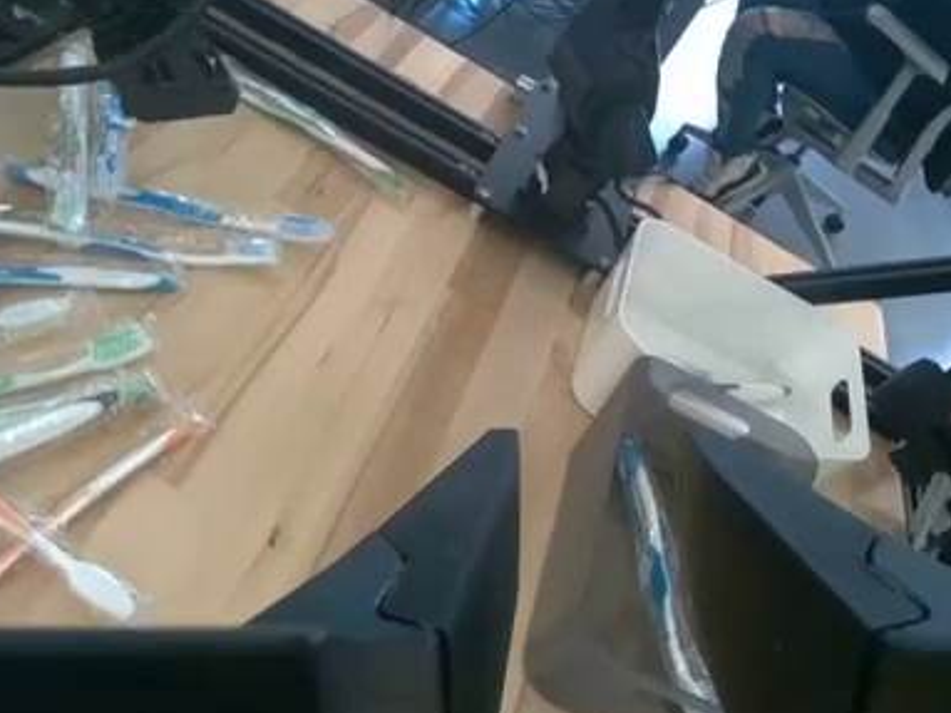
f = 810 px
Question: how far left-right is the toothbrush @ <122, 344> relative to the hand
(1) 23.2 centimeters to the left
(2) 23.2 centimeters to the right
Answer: 1

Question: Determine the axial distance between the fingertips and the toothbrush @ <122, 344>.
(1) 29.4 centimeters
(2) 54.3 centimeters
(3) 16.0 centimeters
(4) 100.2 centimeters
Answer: 1

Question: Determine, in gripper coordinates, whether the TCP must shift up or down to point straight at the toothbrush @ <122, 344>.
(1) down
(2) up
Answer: 1

